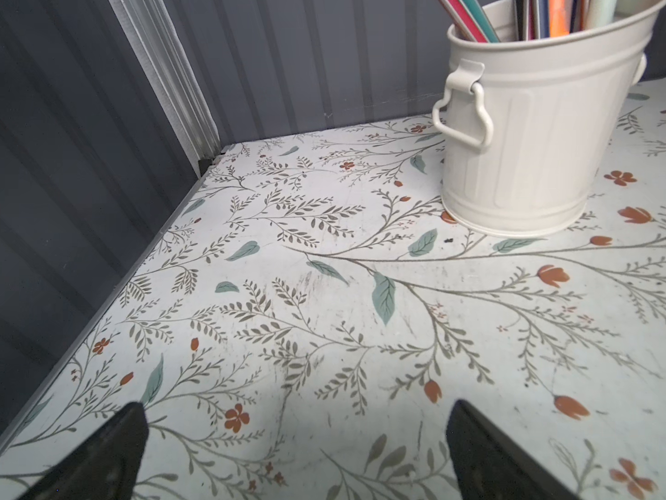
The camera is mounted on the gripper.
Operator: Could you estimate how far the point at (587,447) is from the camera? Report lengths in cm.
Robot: About 14.3 cm from the camera.
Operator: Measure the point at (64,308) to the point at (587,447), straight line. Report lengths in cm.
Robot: About 39.9 cm apart.
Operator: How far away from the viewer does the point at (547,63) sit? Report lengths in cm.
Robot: Roughly 15.8 cm.
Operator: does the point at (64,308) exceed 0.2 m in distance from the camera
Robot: Yes
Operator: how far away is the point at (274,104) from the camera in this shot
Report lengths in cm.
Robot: 43.1 cm, roughly.
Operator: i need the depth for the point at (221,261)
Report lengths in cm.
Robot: 26.6 cm or so.
